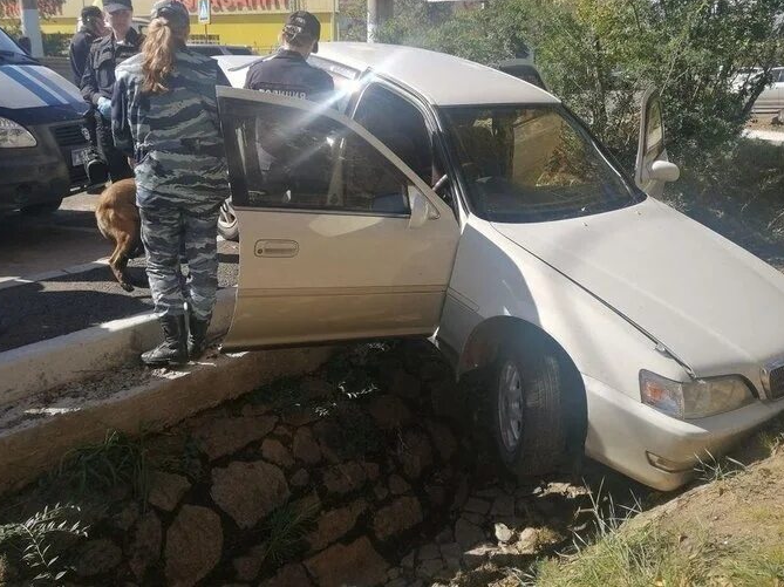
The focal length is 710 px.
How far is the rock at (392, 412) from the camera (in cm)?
411.3
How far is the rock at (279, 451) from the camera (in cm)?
366.4
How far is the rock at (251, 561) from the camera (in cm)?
332.3
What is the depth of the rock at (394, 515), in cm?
379.7
